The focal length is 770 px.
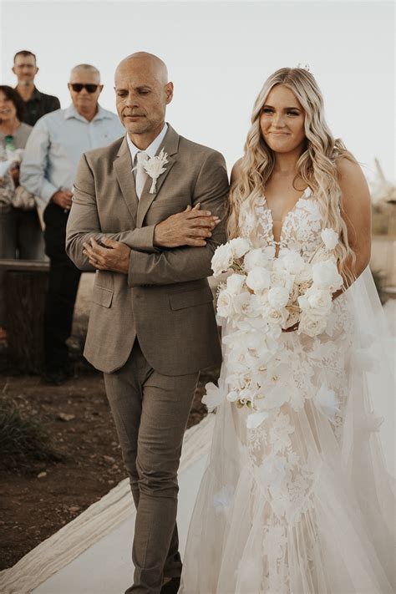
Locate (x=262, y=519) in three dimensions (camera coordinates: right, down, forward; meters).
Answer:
(0.24, 0.83, 2.87)

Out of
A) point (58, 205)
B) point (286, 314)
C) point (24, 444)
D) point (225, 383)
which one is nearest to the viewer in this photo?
point (286, 314)

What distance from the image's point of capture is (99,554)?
12.1 feet

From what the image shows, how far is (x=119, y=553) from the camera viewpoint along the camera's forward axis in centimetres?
370

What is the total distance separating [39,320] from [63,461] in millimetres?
2432

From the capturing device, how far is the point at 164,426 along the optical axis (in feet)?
9.40

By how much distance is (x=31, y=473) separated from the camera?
4.91 meters

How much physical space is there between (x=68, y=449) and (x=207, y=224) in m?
3.07

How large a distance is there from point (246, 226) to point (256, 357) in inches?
19.6

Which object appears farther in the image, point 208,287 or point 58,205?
point 58,205

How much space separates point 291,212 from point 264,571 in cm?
132

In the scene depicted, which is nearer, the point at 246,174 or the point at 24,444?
the point at 246,174

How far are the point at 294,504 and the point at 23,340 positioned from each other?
4900mm

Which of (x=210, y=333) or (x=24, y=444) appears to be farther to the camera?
(x=24, y=444)

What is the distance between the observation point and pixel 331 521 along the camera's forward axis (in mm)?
2852

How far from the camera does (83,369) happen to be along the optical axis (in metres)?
7.40

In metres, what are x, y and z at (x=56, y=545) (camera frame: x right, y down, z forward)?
(-0.70, 1.23, 3.83)

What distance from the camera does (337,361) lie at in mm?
2955

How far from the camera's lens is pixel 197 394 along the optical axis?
22.9 ft

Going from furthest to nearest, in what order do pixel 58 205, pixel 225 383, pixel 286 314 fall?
pixel 58 205 → pixel 225 383 → pixel 286 314

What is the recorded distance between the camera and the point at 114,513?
4.21m

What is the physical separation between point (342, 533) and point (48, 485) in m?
2.41

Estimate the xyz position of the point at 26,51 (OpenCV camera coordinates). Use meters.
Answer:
(-1.62, -2.32, 7.27)
